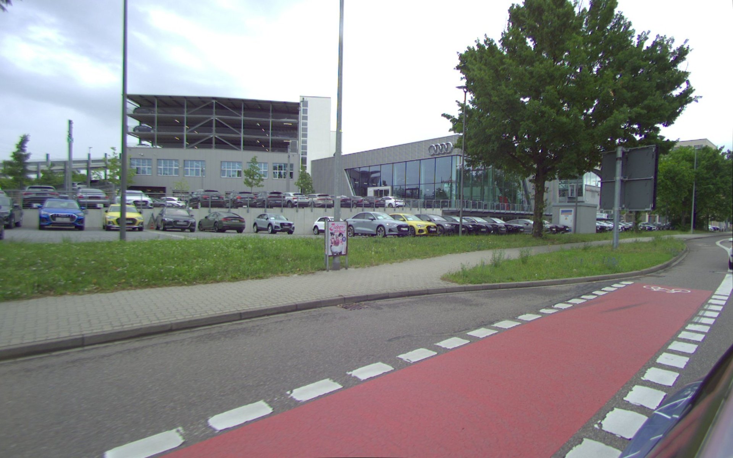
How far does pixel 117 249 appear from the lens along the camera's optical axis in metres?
8.62

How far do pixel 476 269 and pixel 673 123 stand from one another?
61.7 feet

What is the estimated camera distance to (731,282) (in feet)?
31.8

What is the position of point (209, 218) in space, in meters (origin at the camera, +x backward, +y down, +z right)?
(-25.78, -0.43, -10.33)

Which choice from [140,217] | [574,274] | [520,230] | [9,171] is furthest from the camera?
[9,171]

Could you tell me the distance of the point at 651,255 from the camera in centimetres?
1541

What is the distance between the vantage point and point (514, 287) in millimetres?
8767

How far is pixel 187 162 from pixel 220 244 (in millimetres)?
70336

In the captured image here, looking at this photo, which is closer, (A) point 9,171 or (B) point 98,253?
(B) point 98,253

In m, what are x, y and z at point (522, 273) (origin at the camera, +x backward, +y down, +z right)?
(-10.04, 1.23, 4.27)

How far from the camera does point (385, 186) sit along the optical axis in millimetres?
58238

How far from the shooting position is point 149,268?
303 inches

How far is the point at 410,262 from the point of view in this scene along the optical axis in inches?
466

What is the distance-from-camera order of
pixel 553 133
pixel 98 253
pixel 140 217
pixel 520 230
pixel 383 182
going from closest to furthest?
pixel 98 253
pixel 553 133
pixel 140 217
pixel 520 230
pixel 383 182

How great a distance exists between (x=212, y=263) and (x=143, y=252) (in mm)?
1593

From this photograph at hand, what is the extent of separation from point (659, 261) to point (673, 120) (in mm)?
12033

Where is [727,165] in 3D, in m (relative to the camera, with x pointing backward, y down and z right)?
(-45.25, -6.82, 43.63)

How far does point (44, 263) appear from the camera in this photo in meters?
7.18

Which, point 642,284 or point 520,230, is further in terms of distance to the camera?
point 520,230

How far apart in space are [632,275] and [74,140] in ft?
131

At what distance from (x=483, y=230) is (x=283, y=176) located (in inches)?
2208

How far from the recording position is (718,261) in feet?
49.8

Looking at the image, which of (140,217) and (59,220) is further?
(140,217)
